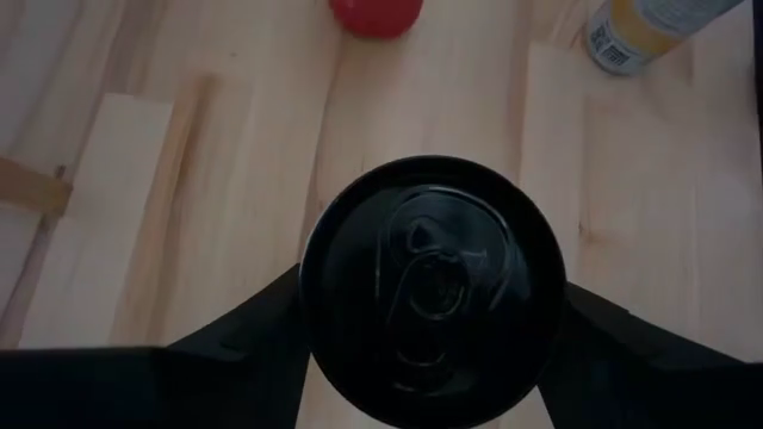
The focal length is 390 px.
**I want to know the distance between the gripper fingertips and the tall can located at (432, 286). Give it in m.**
0.024

